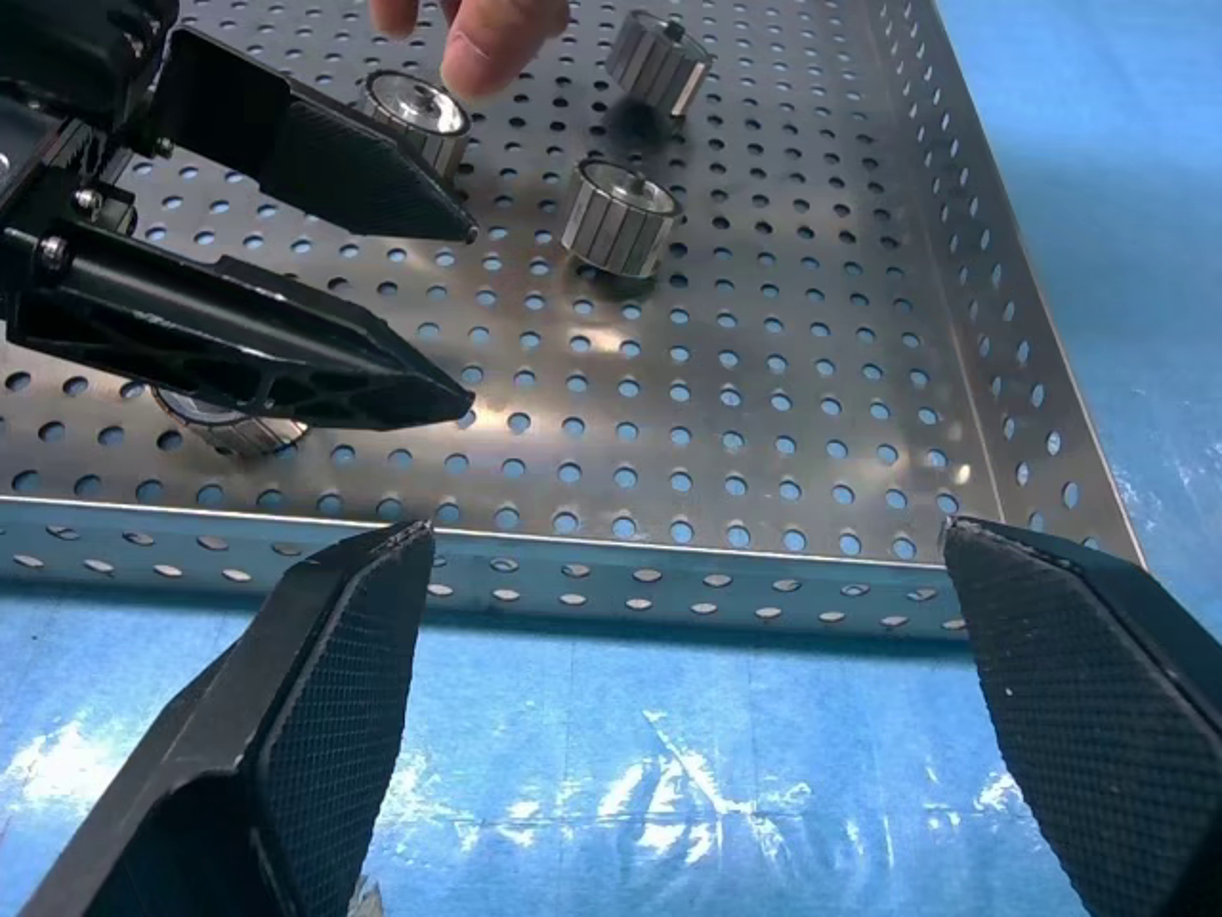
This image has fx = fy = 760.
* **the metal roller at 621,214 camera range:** 216mm
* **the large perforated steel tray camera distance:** 211mm
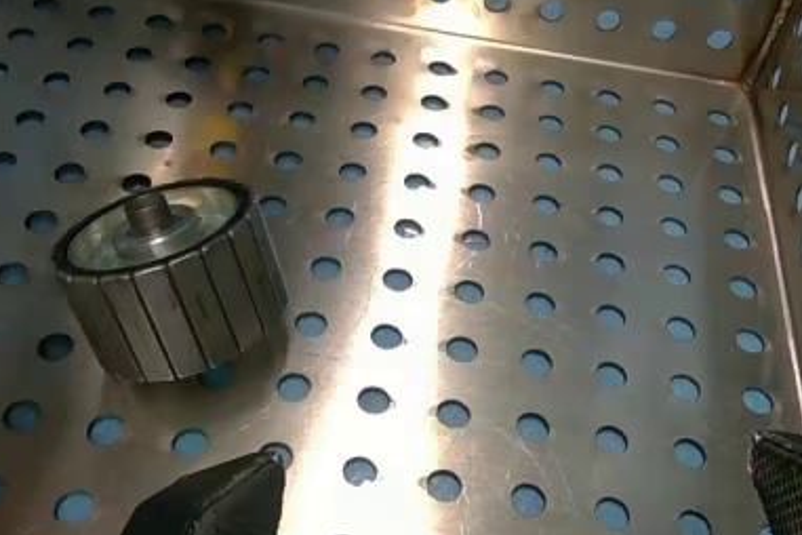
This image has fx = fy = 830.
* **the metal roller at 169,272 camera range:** 127mm
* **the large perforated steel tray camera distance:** 197mm
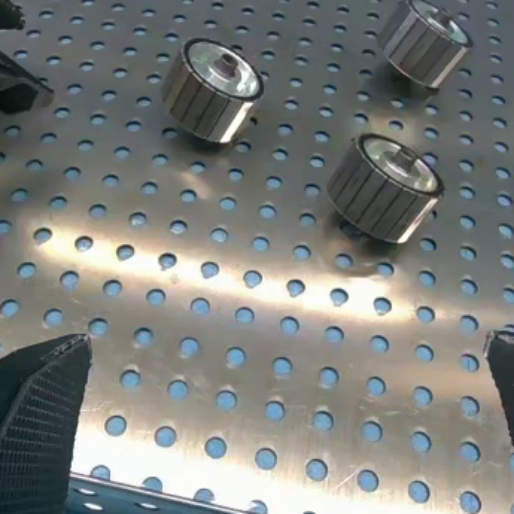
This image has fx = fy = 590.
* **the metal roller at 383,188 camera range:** 195mm
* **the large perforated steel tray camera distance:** 188mm
